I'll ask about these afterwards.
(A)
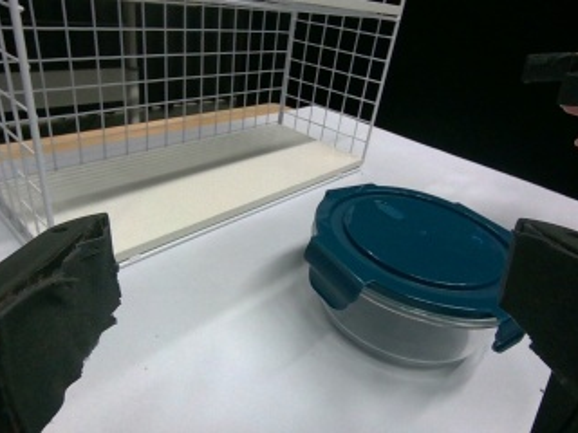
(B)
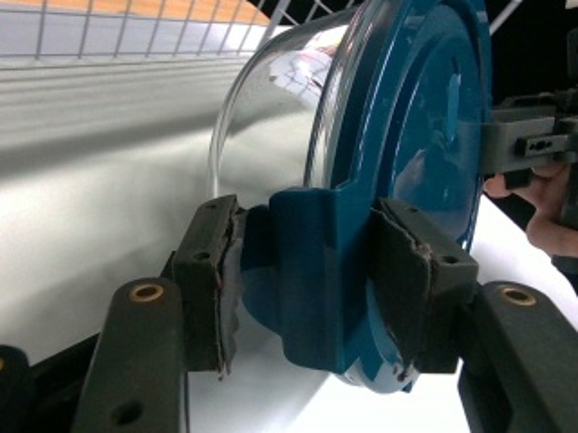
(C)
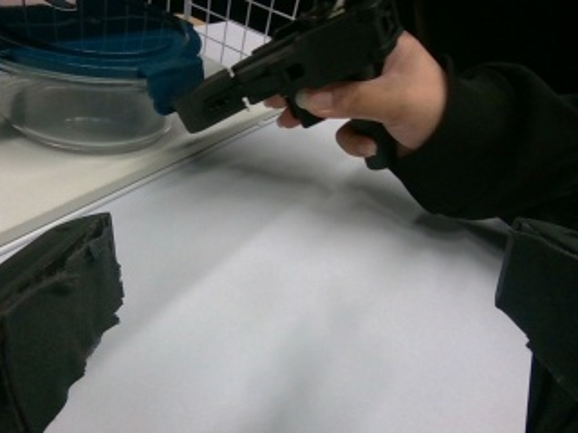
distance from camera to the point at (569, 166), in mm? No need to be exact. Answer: 261
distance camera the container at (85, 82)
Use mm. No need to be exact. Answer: 213
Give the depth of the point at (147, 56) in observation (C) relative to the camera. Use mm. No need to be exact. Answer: 231
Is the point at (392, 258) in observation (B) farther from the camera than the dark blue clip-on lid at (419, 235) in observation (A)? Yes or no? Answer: no
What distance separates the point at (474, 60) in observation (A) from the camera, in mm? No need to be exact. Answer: 804
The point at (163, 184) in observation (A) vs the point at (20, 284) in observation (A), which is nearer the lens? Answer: point at (20, 284) in observation (A)
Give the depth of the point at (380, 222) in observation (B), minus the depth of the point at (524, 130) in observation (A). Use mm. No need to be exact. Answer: -688
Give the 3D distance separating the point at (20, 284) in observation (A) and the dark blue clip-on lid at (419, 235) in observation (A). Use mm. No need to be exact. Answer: 247
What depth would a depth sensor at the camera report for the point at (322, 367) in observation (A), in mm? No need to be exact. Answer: 245
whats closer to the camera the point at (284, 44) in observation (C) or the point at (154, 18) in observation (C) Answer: point at (284, 44) in observation (C)
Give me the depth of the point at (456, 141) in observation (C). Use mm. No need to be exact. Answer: 254
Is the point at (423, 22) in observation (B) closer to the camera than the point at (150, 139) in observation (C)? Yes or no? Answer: yes
